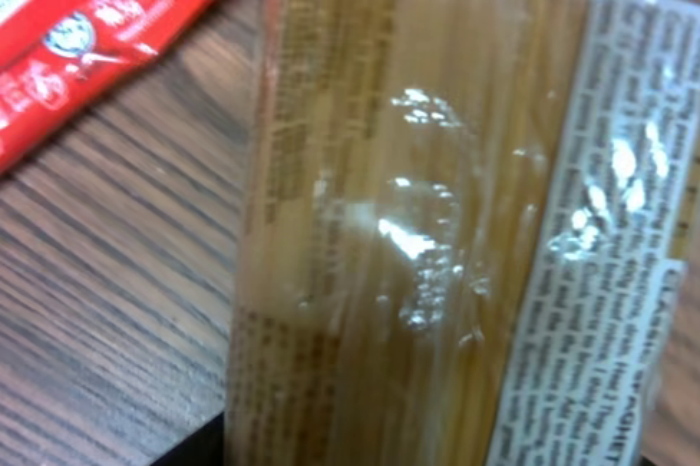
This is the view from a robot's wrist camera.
Compared with the fingertips, the slim red stick packet @ x=115, y=32 sits off to the side by 5.1 cm left.
Relative to where the jaws point in the wrist view, the slim red stick packet @ x=115, y=32 is 7.3 cm up.
Projected onto the approach axis, the distance from the fingertips to the slim red stick packet @ x=115, y=32 comes to 1.6 cm.
